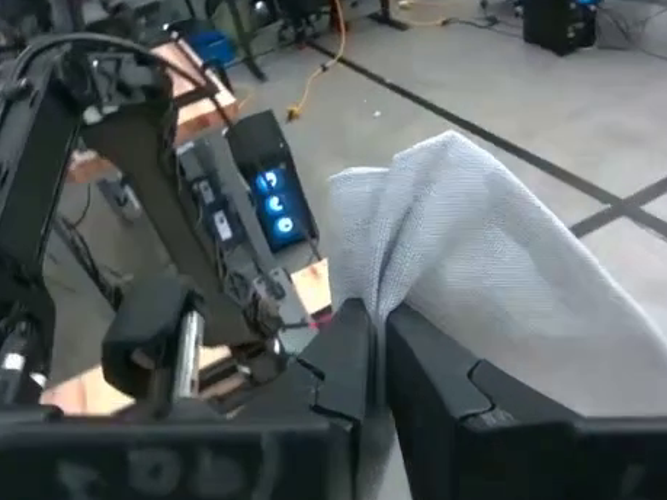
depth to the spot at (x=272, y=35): 4517 millimeters.
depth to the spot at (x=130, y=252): 2502 millimeters.
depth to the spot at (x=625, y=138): 2258 millimeters.
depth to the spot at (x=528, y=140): 2441 millimeters.
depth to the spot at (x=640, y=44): 2933 millimeters.
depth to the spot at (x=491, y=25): 3829 millimeters.
